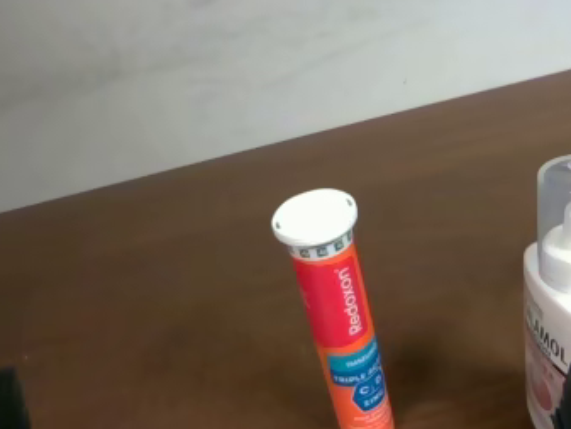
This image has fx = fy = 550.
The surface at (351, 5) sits 572 millimeters from the camera.
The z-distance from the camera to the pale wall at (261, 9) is 570 millimeters.
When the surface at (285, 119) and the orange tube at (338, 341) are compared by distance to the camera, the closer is the orange tube at (338, 341).
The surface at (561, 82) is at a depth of 584 millimeters.
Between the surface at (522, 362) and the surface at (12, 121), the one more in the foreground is the surface at (522, 362).
